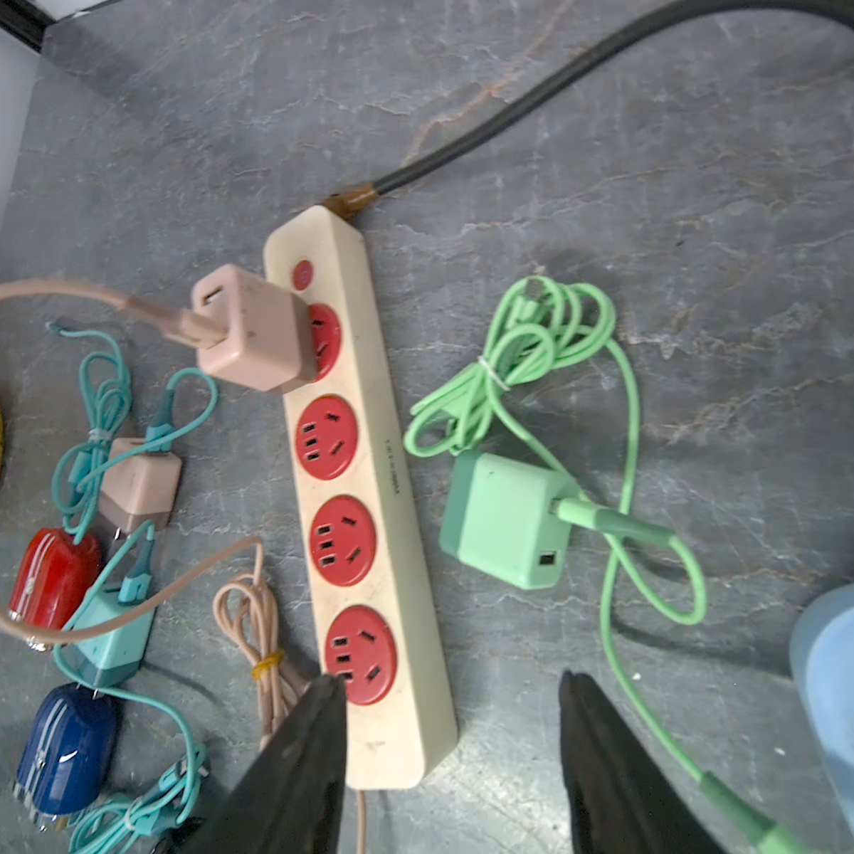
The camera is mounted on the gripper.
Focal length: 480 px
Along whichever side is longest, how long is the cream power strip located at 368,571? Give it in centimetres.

That's around 25 centimetres.

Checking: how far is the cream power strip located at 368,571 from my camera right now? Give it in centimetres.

Its depth is about 20 centimetres.

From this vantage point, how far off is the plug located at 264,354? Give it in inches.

8 inches, roughly.

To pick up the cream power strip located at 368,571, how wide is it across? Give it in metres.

It's about 0.05 metres across.

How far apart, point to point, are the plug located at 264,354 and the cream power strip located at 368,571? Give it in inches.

That's roughly 4 inches.

